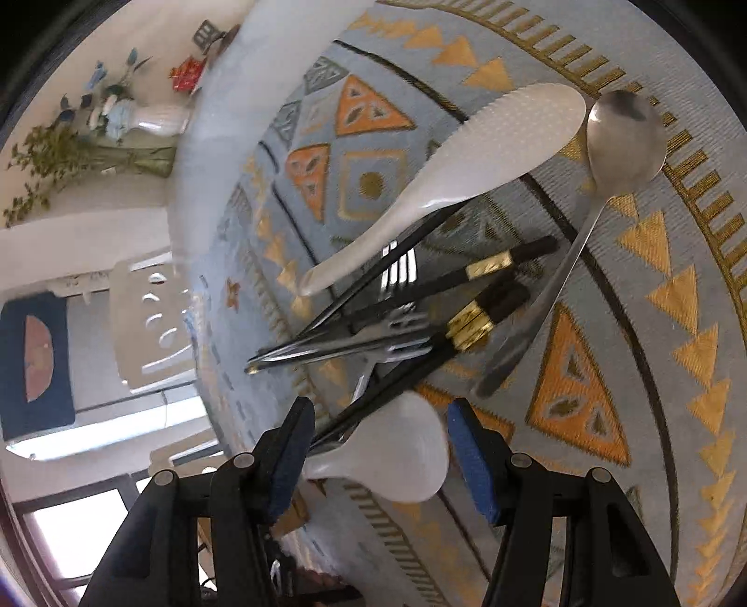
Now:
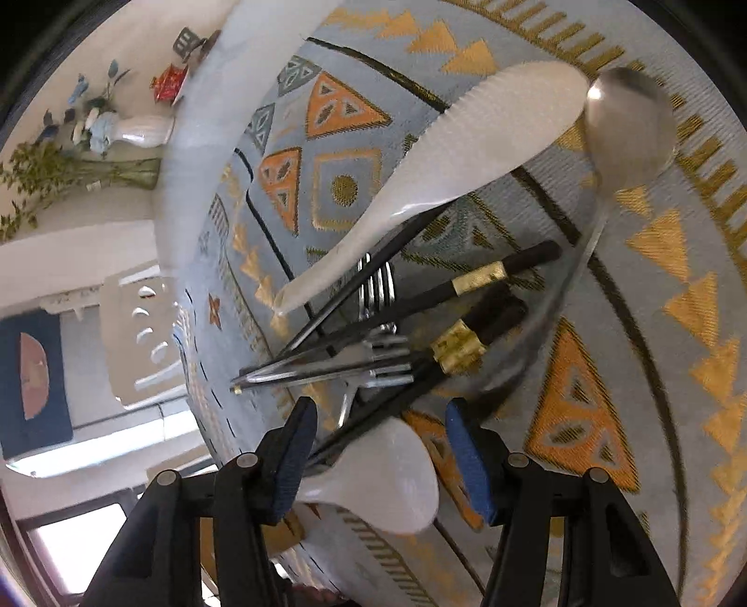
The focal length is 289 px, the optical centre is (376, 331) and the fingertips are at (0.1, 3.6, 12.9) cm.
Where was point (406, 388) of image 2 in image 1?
[420, 363]
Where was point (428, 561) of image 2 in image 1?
[431, 537]
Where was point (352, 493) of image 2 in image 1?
[362, 467]
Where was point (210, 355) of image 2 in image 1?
[225, 338]
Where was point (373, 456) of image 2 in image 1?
[385, 429]
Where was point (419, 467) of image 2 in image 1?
[430, 436]
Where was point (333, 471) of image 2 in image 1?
[344, 446]
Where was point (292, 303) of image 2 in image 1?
[315, 286]
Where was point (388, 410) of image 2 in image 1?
[401, 387]
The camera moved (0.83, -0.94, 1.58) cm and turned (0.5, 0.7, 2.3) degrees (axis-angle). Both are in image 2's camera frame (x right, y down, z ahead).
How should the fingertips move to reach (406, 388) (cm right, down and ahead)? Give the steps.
Match in image 1: (420, 363)
Lens distortion: small
Without the rotation = (420, 363) rotated by (-0.5, -0.7, -2.3) degrees = (418, 364)
Shift in y = 364 − 388 = -24 px
Pixels from centre = 364 − 331 = 33 px
Depth = (focal length × move down − pixels from centre × move ahead) / shift = (289 × (-0.94) − 33 × 1.58) / (-24) = (-271.66 − 52.14) / (-24) = -323.8 / (-24) = 13.5 cm
Right of the camera = (x − centre x) × depth / focal length = (406 − 376) × 13.5 / 289 = 1.4 cm
Down from the camera = (y − centre y) × depth / focal length = (388 − 331) × 13.5 / 289 = 2.7 cm
Offset = (right, down, depth) − fingertips = (1.4, 2.7, 13.5) − (0.1, 3.6, 12.9) = (1.3, -0.9, 0.6) cm
Between the fingers? maybe
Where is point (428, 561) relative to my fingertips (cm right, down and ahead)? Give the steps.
Match in image 1: (431, 537)
Lens distortion: too large to triangulate
Estimated depth ≈ 15.0 cm
Right of the camera ≈ 3.6 cm
Down from the camera ≈ 15.9 cm
Offset = (right, down, depth) − fingertips = (3.6, 15.9, 15.0) − (0.1, 3.6, 12.9) = (3.5, 12.3, 2.1) cm
Between the fingers? no
